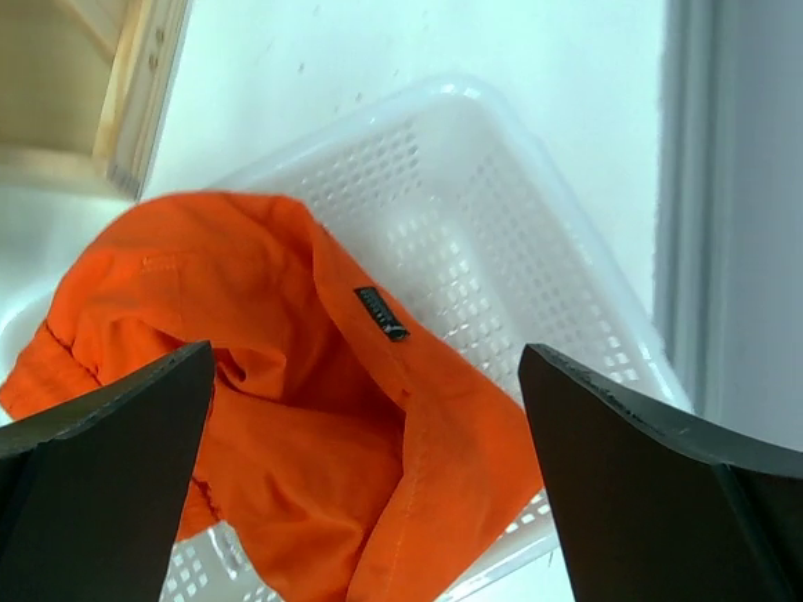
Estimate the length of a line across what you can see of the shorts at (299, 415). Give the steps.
True size ≈ 26.6 cm
Edge pixels: (80, 254), (484, 551)
Apparent size = √((484 - 80)² + (551 - 254)²) = 501 px
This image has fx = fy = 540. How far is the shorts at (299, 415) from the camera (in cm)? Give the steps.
Distance = focal length × true size / apparent size = 540 × 26.6 / 501 = 28.7 cm
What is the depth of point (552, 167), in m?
0.33
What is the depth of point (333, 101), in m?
0.46
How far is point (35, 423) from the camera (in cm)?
9.0
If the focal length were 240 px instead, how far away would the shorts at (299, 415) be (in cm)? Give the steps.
Distance = focal length × true size / apparent size = 240 × 26.6 / 501 = 12.7 cm
